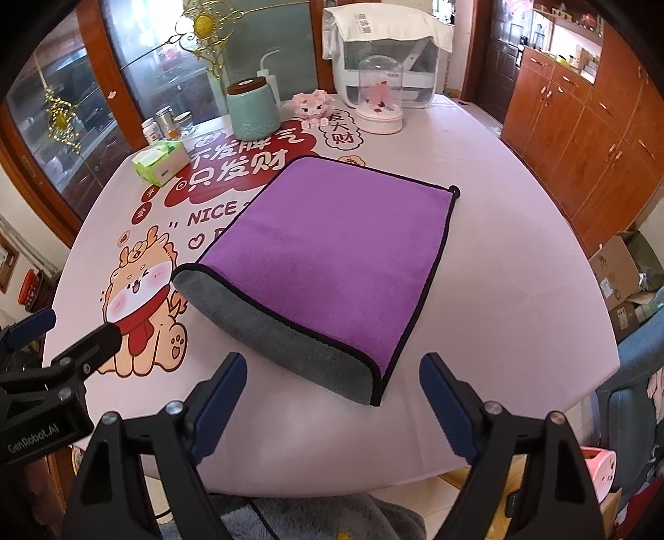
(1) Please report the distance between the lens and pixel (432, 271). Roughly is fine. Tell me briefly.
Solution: Close to 297 millimetres.
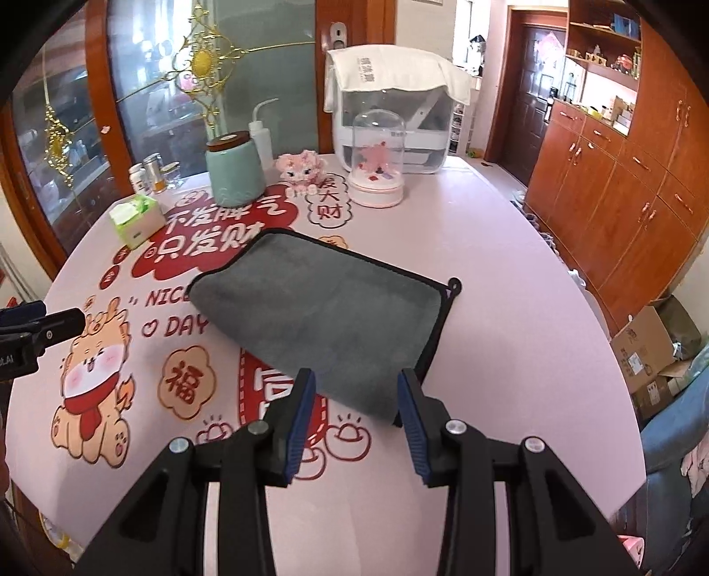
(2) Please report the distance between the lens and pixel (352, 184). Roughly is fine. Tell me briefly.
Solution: Close to 454 millimetres.
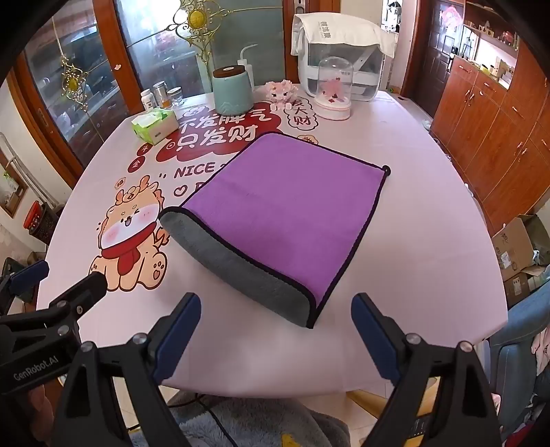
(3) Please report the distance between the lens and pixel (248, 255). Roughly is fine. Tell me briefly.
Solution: Close to 302 millimetres.
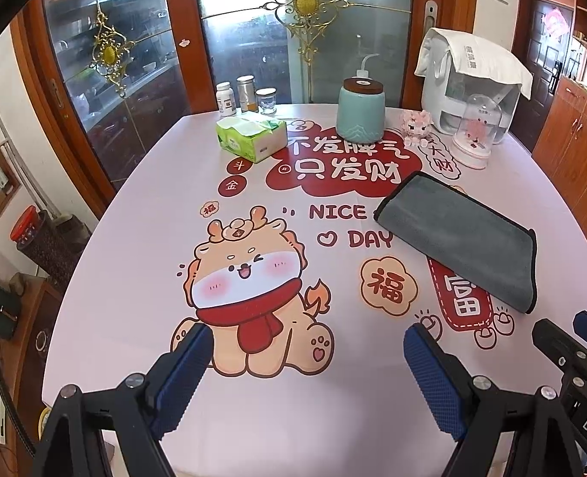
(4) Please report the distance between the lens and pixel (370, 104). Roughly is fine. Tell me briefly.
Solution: Close to 488 millimetres.
